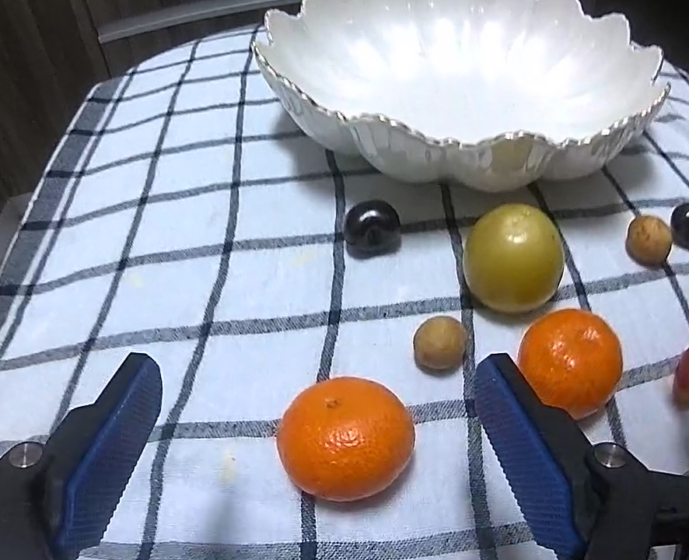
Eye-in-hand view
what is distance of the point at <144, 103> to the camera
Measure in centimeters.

About 36.5 cm

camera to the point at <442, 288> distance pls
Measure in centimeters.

About 22.7 cm

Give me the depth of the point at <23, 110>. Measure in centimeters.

About 79.0 cm

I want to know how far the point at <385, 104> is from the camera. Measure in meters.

About 0.328 m

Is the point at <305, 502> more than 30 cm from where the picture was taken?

No

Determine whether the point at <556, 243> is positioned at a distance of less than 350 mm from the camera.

Yes

